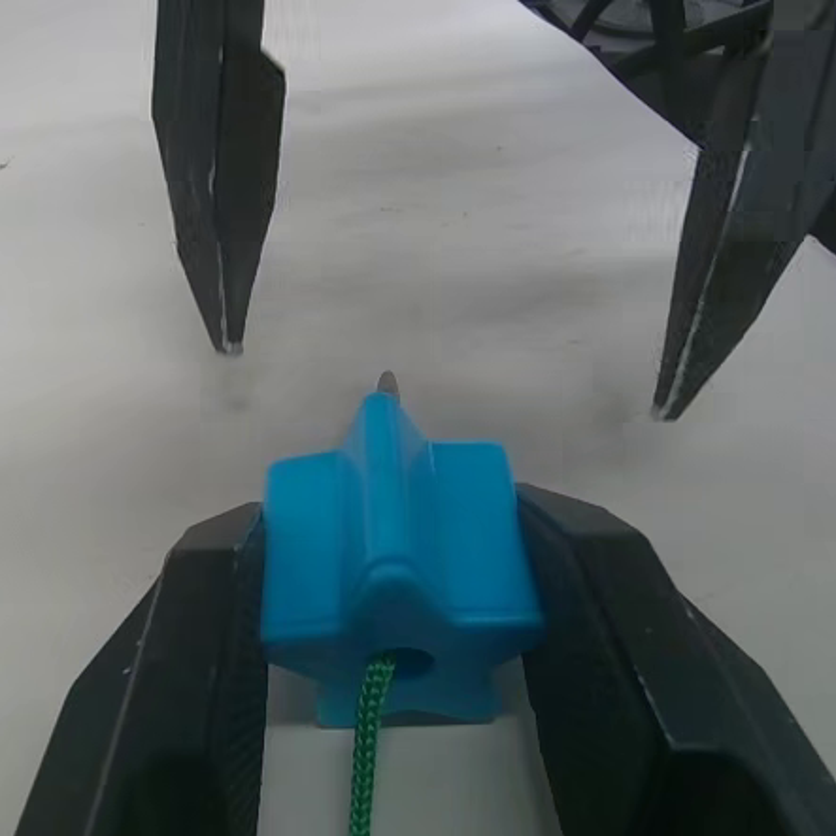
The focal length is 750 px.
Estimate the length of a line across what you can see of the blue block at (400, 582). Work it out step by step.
Real span: about 3.7 cm
Edges: (395, 398), (405, 709)
Span in the image = sqrt((405 - 395)^2 + (709 - 398)^2) = 311 px
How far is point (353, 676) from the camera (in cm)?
8.5
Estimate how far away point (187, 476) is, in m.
0.125
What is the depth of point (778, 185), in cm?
9.1
